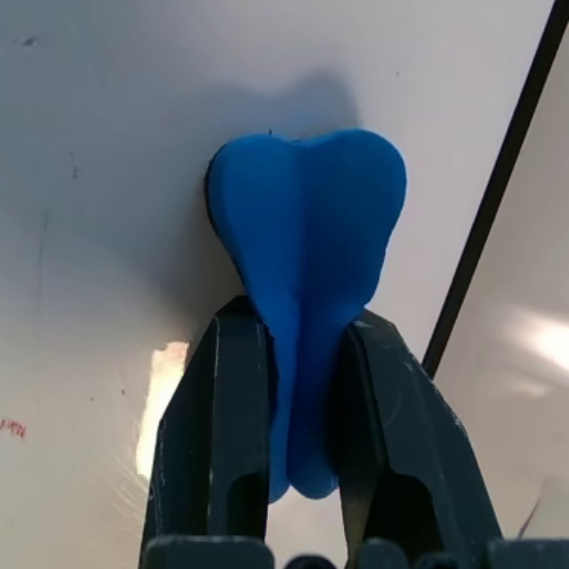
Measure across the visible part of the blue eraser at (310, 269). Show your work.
Real span ≈ 6.8 cm
Edges: (303, 139), (324, 495)
Span in pixels = √((324 − 303)² + (495 − 139)²) = 357 px
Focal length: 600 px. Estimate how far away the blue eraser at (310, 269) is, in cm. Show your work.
Depth = focal length × real span / span in pixels = 600 × 6.8 / 357 = 11.4 cm
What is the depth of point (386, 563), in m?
0.061
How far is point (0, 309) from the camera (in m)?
0.113
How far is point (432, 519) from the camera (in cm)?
7.4
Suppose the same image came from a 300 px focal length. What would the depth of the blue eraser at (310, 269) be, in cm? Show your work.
Depth = focal length × real span / span in pixels = 300 × 6.8 / 357 = 5.7 cm
